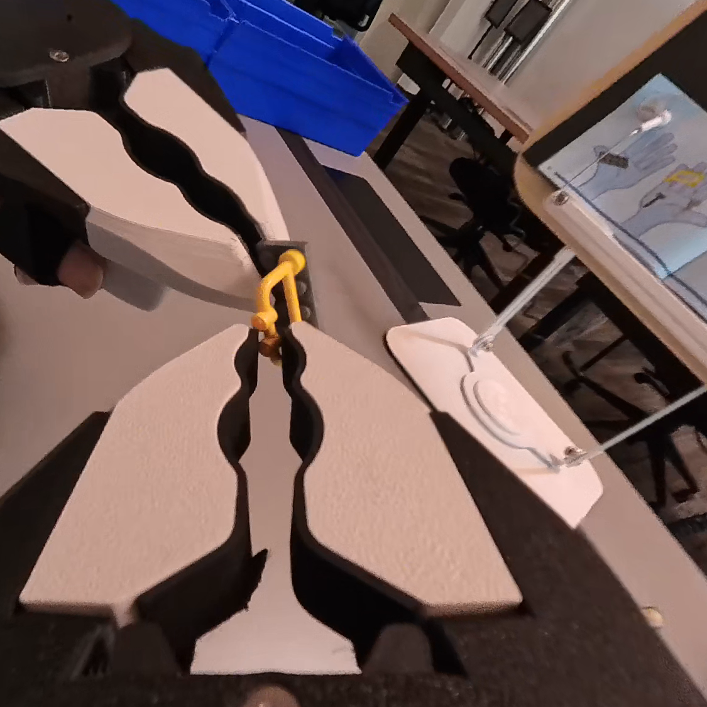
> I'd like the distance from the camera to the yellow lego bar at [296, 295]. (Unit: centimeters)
About 13.9 centimeters
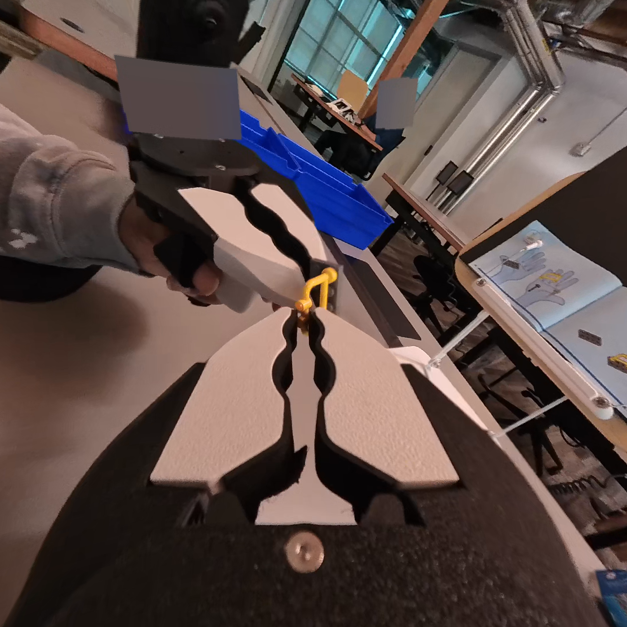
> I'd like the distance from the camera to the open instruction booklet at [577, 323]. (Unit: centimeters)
About 38.2 centimeters
